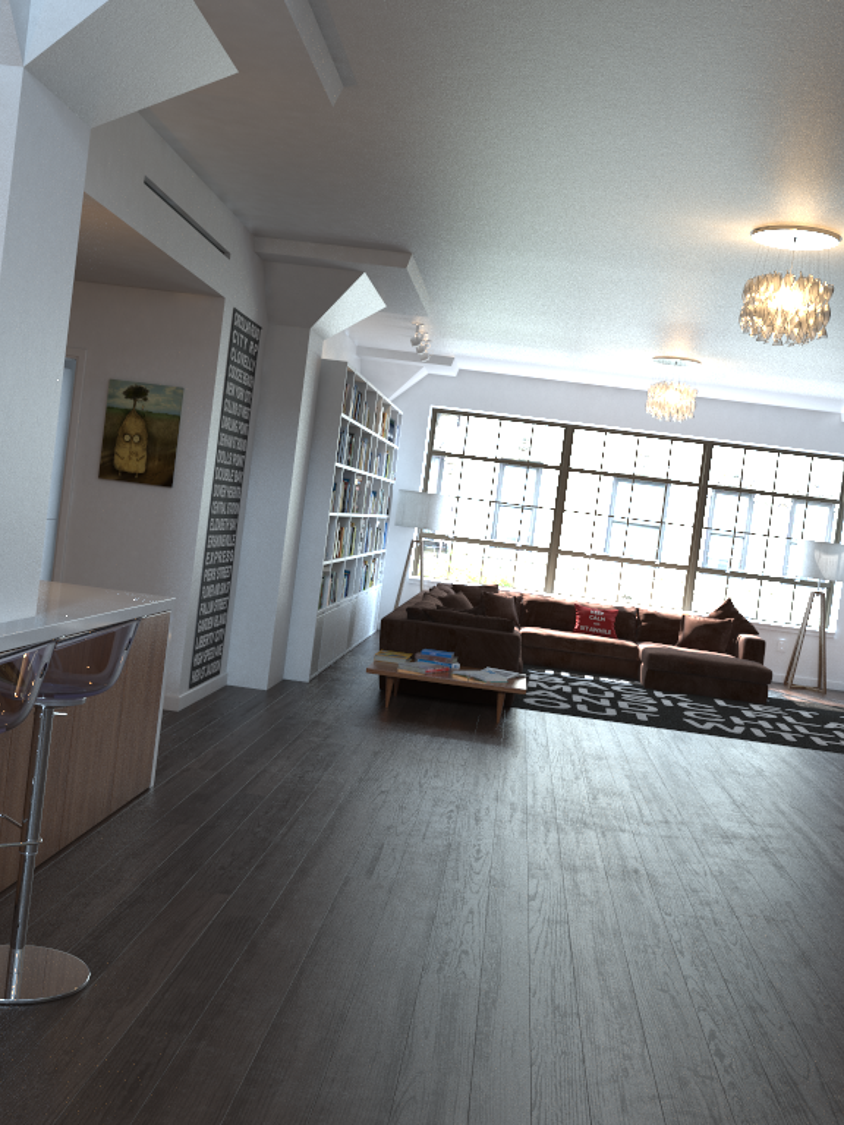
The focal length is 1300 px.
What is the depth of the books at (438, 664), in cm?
955.2
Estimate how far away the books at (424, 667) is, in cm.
915.7
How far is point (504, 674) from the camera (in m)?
9.431
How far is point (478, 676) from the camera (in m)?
9.097
